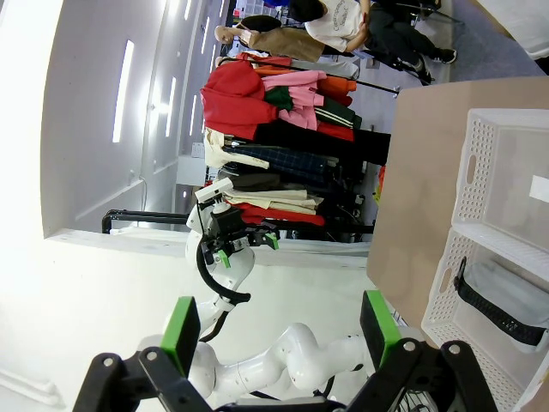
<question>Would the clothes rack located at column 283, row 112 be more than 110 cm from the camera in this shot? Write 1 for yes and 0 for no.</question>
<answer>1</answer>
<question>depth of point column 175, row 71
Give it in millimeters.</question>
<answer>4016</answer>
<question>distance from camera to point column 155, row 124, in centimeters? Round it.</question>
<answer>364</answer>
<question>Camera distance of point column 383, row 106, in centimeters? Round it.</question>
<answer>241</answer>
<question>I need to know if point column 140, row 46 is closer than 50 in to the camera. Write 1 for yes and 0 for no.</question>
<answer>0</answer>
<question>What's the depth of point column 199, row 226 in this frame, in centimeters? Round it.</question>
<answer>63</answer>
